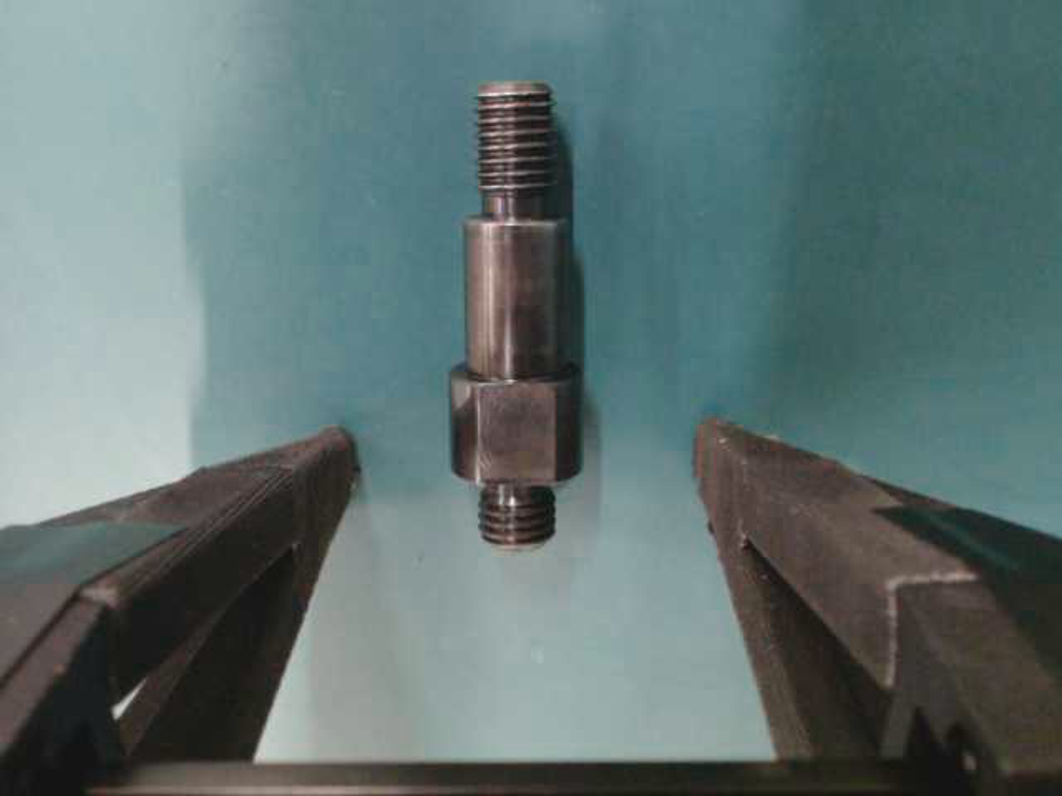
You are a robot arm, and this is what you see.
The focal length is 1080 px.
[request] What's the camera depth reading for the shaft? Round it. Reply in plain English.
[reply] The shaft sits about 15 cm away.
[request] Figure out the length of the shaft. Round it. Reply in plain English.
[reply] 7 cm end to end.
